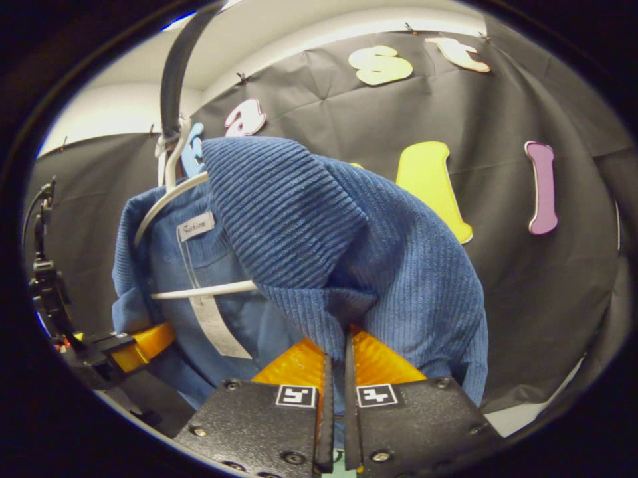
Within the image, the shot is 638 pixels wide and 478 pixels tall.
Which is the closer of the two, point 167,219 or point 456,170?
point 167,219

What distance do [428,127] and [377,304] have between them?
558 mm

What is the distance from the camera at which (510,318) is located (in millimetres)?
363

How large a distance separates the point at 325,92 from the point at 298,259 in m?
0.732

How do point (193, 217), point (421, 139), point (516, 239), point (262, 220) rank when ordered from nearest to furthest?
point (262, 220) < point (193, 217) < point (516, 239) < point (421, 139)

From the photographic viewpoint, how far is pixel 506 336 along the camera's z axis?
0.363 m

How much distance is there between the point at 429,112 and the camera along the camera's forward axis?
43.5cm

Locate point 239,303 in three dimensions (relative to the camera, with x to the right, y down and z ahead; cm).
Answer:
(-6.4, 5.8, 15.5)

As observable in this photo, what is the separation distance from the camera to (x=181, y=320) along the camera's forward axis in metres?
0.176

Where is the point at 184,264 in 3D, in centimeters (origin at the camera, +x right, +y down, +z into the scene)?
(-12.1, 2.5, 16.3)

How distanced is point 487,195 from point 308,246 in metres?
0.506

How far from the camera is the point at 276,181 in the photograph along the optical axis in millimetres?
96

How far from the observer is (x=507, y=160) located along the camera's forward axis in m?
0.346

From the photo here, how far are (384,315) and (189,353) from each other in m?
0.226

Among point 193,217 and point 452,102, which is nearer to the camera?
point 193,217

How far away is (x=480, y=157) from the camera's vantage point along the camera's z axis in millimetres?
383

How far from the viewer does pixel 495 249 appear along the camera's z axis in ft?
1.243

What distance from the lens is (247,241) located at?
9.9 centimetres

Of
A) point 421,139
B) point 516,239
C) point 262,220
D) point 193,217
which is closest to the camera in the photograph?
point 262,220

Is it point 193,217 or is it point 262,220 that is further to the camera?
point 193,217

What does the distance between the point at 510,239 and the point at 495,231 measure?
0.051 m

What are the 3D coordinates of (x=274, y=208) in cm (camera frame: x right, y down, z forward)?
(-2.1, -1.6, 9.6)

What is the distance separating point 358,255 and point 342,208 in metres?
0.029
